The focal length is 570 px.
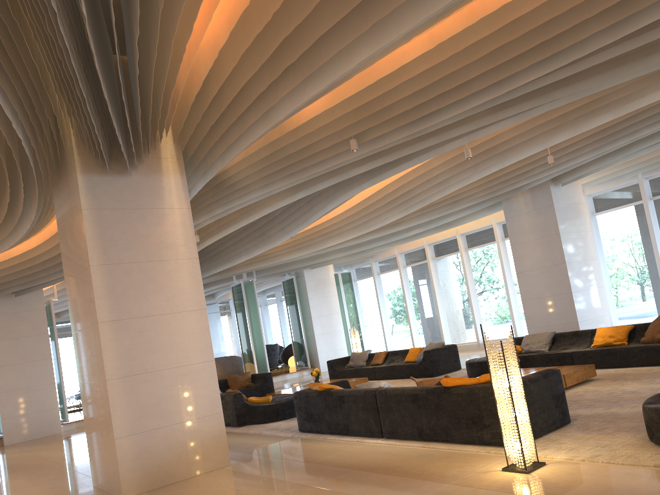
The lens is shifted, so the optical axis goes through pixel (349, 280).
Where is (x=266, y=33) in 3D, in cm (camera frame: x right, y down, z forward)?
(-71, -210, 487)

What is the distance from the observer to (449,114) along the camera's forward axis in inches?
255

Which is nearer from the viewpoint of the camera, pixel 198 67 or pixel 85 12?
pixel 85 12

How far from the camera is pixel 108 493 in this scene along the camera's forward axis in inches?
252

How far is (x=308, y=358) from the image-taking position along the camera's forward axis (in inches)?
761

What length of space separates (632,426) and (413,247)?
13.7m

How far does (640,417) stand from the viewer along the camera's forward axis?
5.50m

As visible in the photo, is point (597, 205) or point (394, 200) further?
point (597, 205)

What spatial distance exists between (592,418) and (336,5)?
15.0 ft

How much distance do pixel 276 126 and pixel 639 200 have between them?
1016 centimetres

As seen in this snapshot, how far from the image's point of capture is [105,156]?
19.6ft

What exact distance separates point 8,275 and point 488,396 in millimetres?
11538

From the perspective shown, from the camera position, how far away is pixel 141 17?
16.8ft

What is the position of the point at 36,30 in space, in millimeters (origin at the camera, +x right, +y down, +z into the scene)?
(-2332, -1860, 4253)

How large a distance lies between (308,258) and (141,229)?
11314 mm

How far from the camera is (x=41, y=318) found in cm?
1440

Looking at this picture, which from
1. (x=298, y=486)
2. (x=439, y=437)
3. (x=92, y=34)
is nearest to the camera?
(x=92, y=34)

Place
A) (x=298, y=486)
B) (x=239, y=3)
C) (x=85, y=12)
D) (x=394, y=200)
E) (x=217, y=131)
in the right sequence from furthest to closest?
(x=394, y=200), (x=217, y=131), (x=298, y=486), (x=239, y=3), (x=85, y=12)

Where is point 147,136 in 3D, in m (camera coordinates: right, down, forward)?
(-2.33, -1.66, 6.58)

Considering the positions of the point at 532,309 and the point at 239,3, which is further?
the point at 532,309

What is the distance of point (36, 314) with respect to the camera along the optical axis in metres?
14.3

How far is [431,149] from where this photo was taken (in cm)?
803

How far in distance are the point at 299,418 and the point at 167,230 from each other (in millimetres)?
3168
